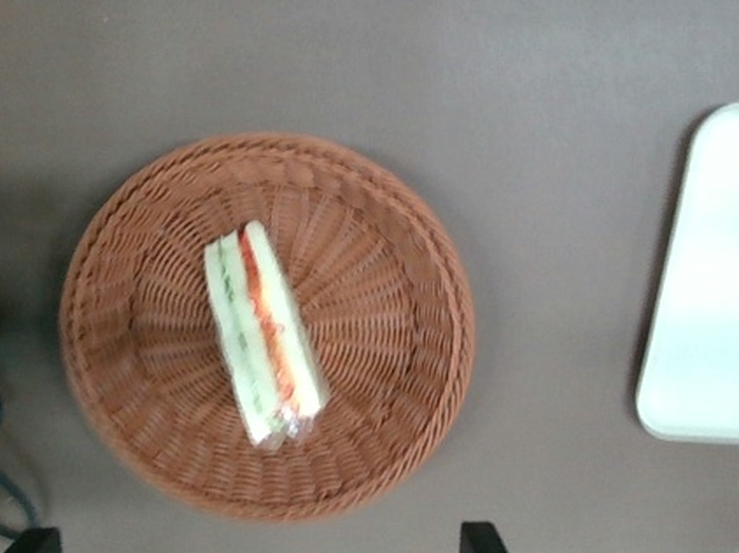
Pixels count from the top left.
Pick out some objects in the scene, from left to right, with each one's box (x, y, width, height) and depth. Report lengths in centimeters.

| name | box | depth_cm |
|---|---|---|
| brown wicker basket | [60, 135, 415, 387] | 51.3 |
| wrapped sandwich | [205, 222, 122, 228] | 42.5 |

